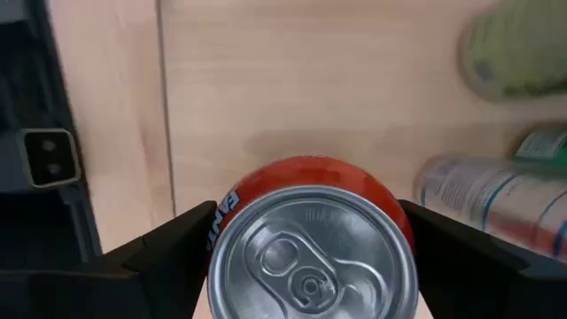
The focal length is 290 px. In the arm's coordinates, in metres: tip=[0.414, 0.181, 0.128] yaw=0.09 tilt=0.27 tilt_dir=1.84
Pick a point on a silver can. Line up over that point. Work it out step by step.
Silver can: pixel (312, 260)
Spot straight below the gripper: (309, 210)
Offset right in the picture ≈ -0.001 m
Offset up in the picture ≈ -0.008 m
Picture right, in the arm's axes = (cos(yaw), sin(yaw)) = (cos(0.09), sin(0.09)) = (0.996, 0.090)
Picture up, in the arm's axes = (-sin(yaw), cos(yaw)) = (-0.090, 0.996)
Move = offset right * picture right + offset up * picture up = -0.001 * (0.996, 0.090) + (-0.008) * (-0.090, 0.996) = (0.000, -0.008) m
New position = tip + move = (0.414, 0.181) + (0.000, -0.008) = (0.414, 0.173) m
Distance to move = sqrt(0.000^2 + (-0.008)^2) = 0.008 m
Lined up to begin with (within 0.02 m)? 0.008 < 0.02, so yes
